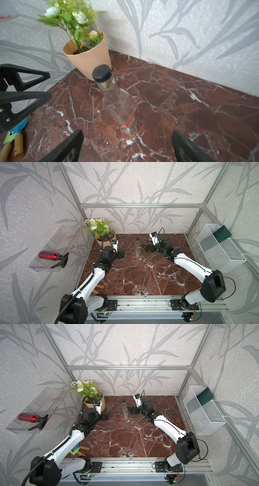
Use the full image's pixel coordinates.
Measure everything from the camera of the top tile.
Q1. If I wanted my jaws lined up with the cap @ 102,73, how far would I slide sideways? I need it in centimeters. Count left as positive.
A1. 3.7

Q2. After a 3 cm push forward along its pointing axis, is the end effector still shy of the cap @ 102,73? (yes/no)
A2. yes

